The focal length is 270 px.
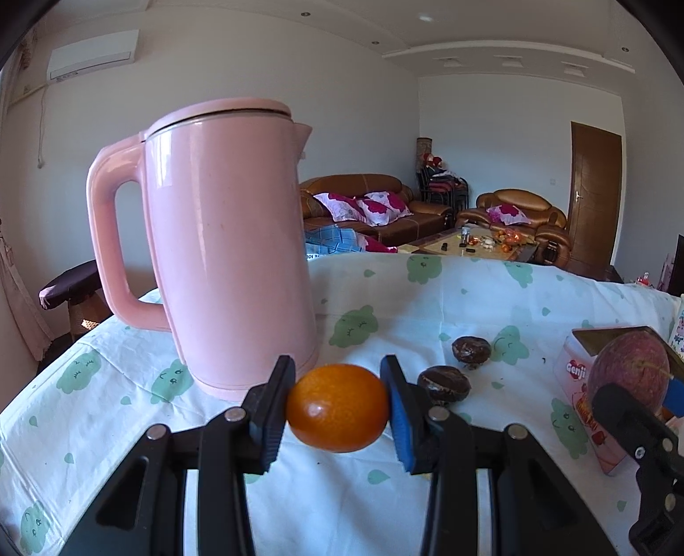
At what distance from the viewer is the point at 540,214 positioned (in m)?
2.873

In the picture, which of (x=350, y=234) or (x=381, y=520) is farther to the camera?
(x=350, y=234)

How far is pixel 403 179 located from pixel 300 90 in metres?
2.198

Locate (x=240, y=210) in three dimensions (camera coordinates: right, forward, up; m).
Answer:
(-0.066, 0.164, 0.045)

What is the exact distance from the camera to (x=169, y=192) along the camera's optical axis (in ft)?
0.482

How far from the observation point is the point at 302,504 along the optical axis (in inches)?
4.70

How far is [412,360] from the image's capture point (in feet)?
0.809

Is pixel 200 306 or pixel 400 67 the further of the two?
pixel 400 67

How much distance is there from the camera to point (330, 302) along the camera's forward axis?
31.8 cm

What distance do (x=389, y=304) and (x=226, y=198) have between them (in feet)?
0.697

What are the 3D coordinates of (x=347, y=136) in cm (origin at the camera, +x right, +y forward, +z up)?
(8.0, 303.9, 176.4)

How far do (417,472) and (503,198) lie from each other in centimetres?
409.8

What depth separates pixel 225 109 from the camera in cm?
13.2

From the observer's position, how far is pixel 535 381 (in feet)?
0.660

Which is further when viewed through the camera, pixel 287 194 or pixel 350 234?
pixel 350 234

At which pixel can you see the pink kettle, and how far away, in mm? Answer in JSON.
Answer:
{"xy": [225, 257], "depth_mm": 170}

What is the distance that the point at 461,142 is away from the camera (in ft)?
12.205

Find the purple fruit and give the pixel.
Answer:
(632, 372)

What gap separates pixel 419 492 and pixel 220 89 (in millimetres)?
2764
